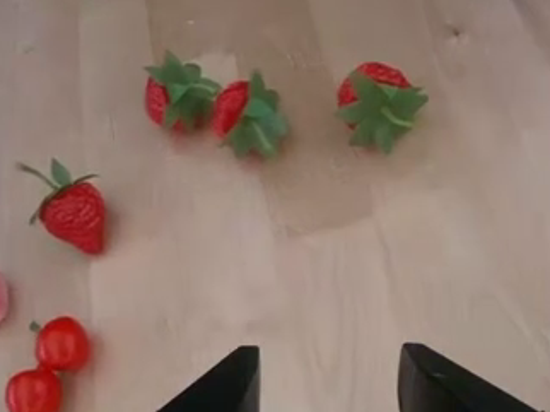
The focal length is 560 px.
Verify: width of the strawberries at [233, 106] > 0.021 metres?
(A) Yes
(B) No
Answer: (A) Yes
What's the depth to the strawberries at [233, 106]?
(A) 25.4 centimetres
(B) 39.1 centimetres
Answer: (A) 25.4 centimetres
